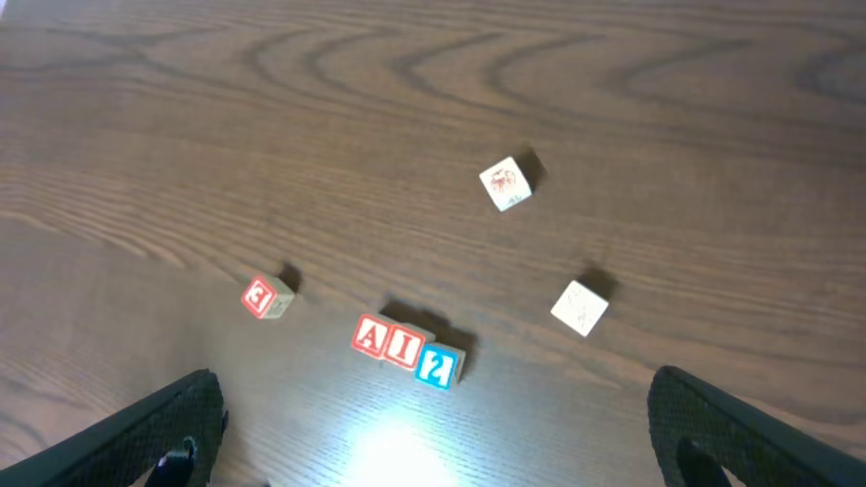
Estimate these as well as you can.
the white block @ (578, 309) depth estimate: 0.32 m
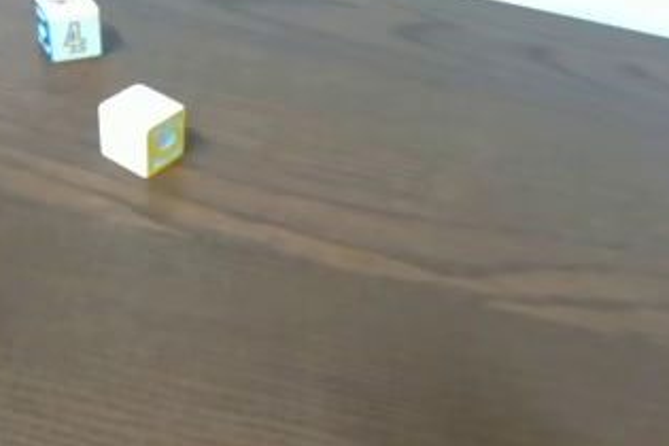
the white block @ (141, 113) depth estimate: 0.33 m
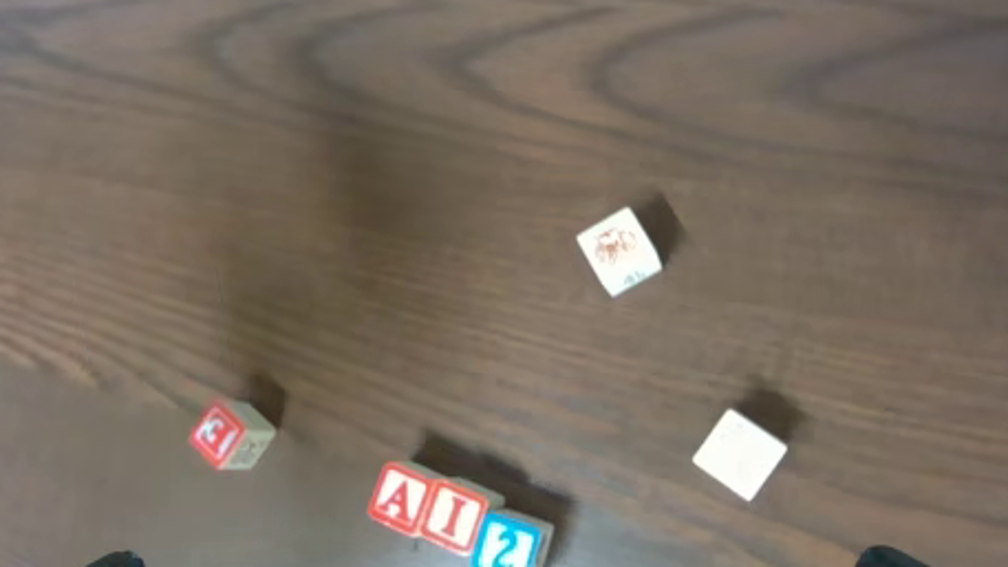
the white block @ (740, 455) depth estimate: 0.32 m
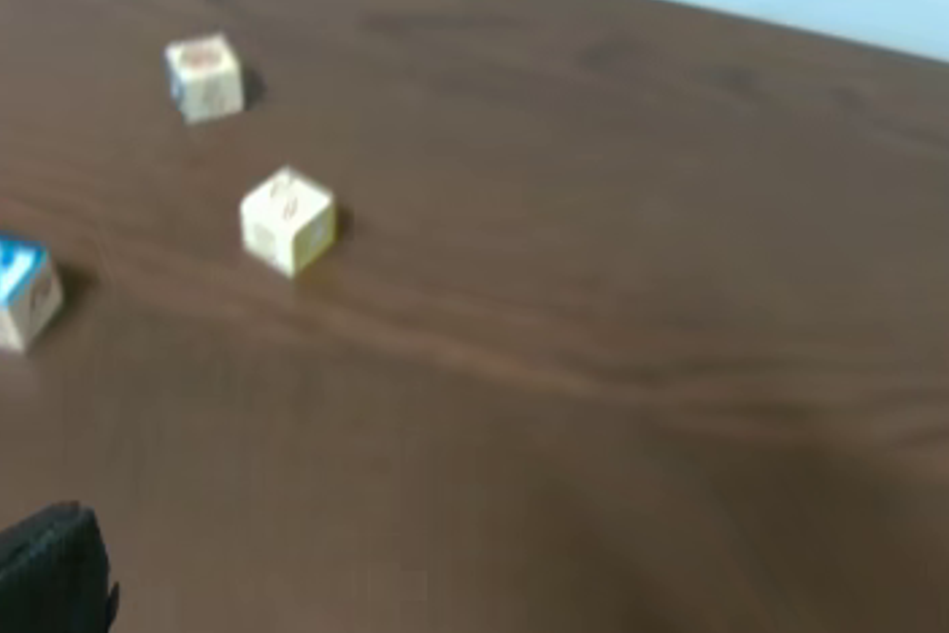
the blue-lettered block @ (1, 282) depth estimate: 0.34 m
